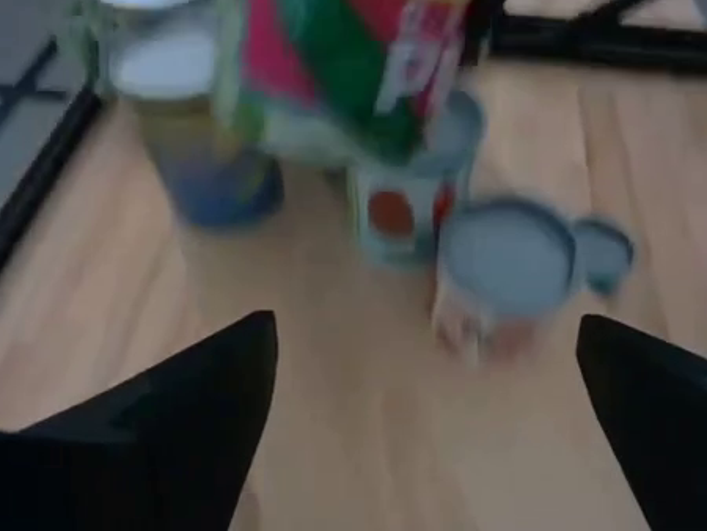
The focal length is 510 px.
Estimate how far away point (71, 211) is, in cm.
47.9
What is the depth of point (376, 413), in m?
0.238
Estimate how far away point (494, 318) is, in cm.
21.9
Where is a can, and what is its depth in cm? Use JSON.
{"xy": [512, 270], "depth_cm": 22.4}
